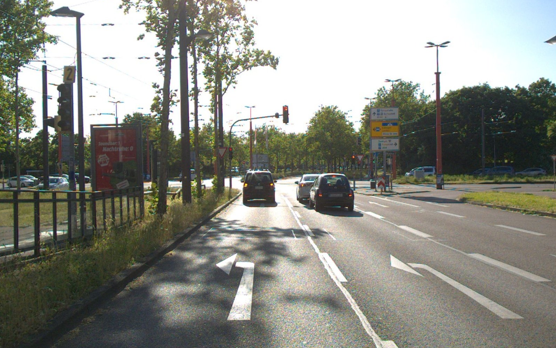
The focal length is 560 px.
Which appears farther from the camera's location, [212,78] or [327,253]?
[212,78]

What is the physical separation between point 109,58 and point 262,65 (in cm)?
1409

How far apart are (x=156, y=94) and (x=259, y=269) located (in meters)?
6.92

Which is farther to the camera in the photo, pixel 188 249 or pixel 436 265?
pixel 188 249

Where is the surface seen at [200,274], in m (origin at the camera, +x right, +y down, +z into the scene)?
(-1.20, 1.49, 8.79)

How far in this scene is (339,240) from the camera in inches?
526

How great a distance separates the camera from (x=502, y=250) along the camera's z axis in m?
11.6

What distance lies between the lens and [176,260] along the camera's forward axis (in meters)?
10.1

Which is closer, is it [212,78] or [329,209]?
[329,209]

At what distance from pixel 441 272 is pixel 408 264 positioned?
778 millimetres

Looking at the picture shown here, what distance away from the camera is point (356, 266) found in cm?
957

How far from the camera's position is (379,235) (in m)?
14.5

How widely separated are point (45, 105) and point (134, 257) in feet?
106

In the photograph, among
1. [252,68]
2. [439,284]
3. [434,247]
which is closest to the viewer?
[439,284]

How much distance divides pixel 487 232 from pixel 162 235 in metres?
8.74

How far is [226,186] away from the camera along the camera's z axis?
1386 inches

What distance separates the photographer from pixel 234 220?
1882 centimetres

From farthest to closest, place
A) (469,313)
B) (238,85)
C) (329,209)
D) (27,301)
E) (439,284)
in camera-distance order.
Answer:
1. (238,85)
2. (329,209)
3. (439,284)
4. (469,313)
5. (27,301)

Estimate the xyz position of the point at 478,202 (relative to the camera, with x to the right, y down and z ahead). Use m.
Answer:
(9.76, 1.34, 27.34)

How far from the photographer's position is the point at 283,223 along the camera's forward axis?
1770 centimetres

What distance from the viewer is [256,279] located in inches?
328

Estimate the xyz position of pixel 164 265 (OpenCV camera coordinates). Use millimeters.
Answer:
(-1920, 1467, 9523)

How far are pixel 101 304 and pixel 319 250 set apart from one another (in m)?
6.09
